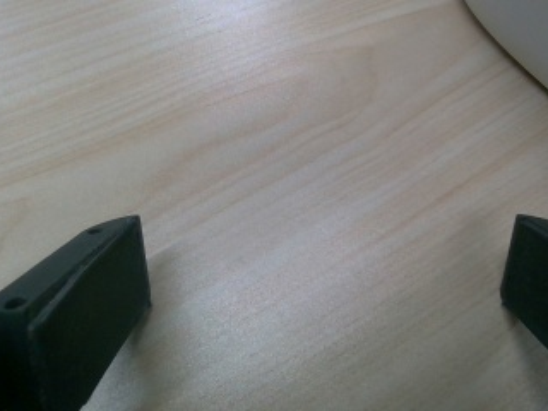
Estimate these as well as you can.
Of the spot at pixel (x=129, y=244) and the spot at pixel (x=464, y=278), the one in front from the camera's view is the spot at pixel (x=129, y=244).
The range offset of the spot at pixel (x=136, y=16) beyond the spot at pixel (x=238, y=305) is 5.3 centimeters.
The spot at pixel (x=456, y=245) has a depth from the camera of 10.5 centimeters.
